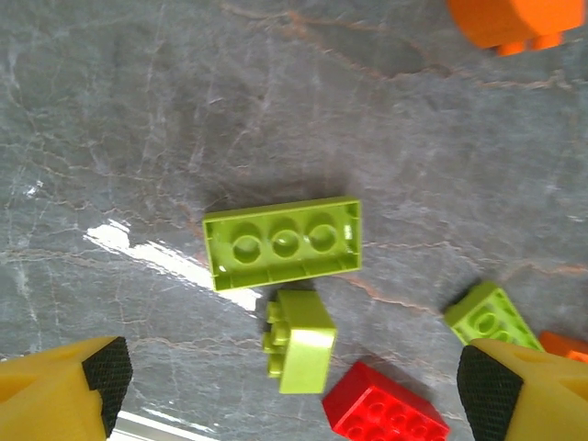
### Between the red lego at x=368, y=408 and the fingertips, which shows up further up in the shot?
the fingertips

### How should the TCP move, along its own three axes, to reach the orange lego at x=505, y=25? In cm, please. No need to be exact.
right by 8, up by 8 and forward by 8

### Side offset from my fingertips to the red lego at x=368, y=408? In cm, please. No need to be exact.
right by 4

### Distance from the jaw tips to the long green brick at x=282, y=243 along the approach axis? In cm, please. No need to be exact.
6

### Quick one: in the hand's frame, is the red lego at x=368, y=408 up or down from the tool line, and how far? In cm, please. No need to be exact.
down by 9

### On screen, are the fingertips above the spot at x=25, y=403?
yes

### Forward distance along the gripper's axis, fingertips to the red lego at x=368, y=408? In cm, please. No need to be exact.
5

